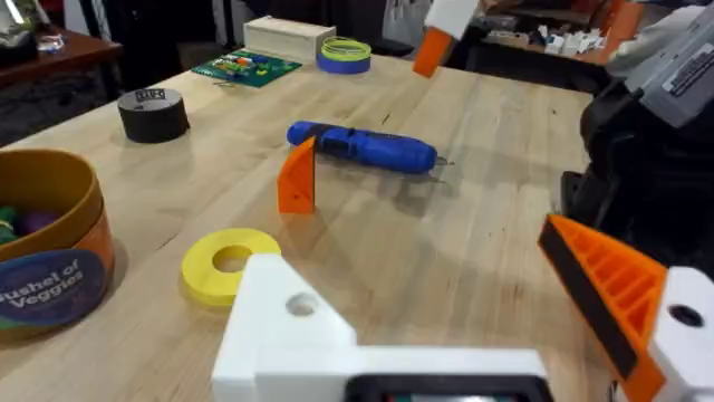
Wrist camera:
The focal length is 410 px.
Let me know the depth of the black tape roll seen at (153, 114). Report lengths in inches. About 21.6 in from the camera.
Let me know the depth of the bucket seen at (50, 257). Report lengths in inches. About 10.9 in from the camera.
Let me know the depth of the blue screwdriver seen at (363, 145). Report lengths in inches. About 20.9 in from the camera.
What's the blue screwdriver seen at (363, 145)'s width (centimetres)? 4.4 cm, roughly.
